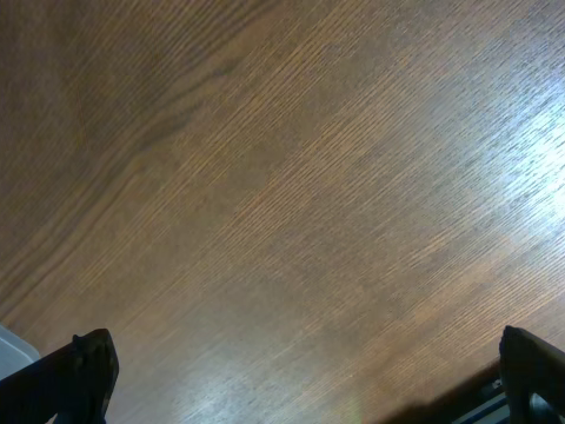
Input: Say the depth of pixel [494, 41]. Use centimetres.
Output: About 22.3 cm.
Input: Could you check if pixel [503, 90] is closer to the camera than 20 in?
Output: Yep.
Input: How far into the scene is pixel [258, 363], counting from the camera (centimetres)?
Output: Roughly 33.2 cm.
